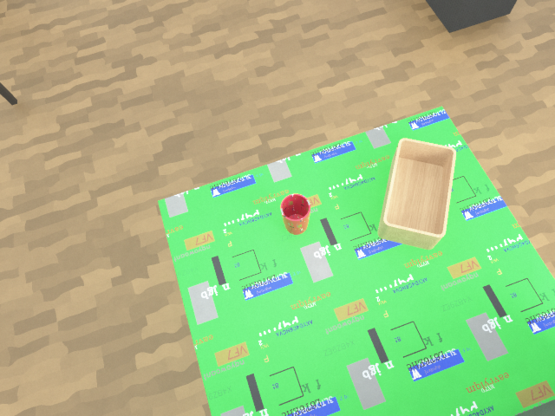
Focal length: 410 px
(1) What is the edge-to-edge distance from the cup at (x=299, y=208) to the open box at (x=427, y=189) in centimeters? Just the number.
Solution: 16.2
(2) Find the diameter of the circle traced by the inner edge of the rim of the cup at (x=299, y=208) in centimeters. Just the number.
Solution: 6.0
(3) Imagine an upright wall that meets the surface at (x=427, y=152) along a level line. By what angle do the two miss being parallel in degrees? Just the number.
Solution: 0
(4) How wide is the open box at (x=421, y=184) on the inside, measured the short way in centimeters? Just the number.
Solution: 12.1
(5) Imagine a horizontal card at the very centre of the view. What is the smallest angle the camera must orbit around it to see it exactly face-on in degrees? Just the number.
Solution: 24
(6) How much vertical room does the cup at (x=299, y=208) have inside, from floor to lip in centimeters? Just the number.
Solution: 9.7
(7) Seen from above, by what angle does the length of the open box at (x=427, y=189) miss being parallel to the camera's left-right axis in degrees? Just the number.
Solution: 74
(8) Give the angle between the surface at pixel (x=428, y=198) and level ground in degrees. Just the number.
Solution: 0
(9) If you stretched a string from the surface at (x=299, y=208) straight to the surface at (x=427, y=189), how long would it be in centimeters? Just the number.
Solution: 32.1
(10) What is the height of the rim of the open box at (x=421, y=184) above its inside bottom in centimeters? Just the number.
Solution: 7.8
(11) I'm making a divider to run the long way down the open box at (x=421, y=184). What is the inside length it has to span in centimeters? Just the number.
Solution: 22.2
